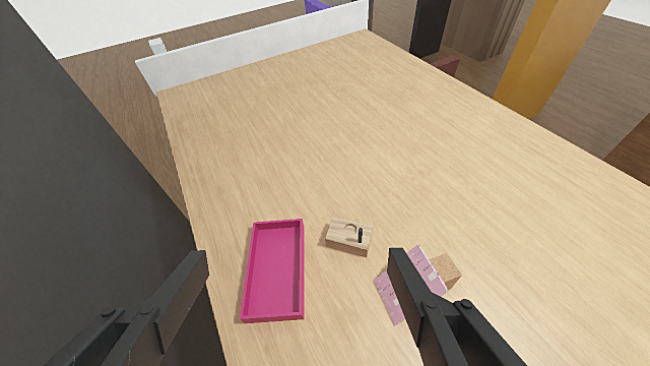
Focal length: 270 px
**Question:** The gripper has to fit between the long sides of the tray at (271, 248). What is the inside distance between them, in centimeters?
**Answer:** About 9.9 centimeters.

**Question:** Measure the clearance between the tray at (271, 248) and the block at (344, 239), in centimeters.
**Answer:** About 4.7 centimeters.

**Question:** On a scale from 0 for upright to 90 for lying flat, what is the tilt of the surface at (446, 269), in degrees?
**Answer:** About 90°.

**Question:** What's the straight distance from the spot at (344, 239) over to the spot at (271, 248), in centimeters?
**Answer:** About 16.0 centimeters.

